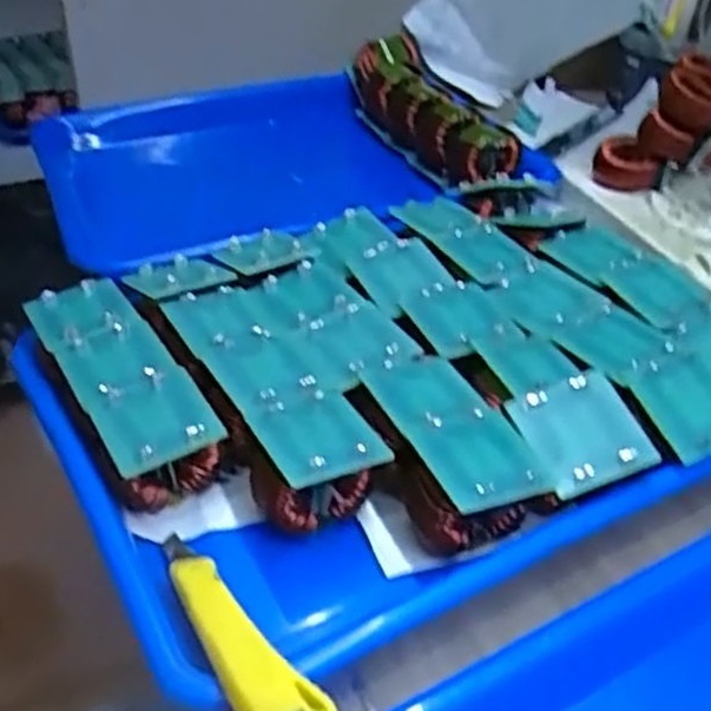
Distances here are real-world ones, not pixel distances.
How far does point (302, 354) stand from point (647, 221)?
11.08 inches

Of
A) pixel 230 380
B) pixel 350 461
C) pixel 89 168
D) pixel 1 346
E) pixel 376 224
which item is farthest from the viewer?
pixel 1 346

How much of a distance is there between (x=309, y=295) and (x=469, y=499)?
0.520 ft

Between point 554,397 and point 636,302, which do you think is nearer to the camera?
point 554,397

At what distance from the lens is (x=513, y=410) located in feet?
1.19

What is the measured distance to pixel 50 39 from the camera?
1.55 meters

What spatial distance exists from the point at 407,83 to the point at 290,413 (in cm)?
41.3

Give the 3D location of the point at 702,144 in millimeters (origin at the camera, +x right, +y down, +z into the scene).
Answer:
(221, -134, 556)

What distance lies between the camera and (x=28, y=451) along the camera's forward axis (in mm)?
1512

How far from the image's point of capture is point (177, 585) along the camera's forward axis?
0.32 m

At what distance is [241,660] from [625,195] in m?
0.43

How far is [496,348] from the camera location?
15.77 inches

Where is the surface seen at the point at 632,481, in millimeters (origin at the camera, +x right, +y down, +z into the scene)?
(111, 51, 343)

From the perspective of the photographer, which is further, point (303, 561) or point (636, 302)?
point (636, 302)

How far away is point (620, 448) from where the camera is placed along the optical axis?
1.119 feet

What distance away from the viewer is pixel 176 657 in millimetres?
283

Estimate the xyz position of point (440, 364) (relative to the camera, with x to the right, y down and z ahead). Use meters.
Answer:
(0.039, 0.005, 0.391)

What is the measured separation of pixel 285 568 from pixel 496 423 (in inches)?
4.19

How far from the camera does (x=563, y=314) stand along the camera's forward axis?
42.0cm

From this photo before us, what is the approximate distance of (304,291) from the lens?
0.44 meters

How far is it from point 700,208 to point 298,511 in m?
0.36

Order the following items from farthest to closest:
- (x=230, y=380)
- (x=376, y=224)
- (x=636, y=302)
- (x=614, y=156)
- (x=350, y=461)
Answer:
(x=614, y=156)
(x=376, y=224)
(x=636, y=302)
(x=230, y=380)
(x=350, y=461)

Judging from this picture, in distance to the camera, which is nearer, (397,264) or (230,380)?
(230,380)
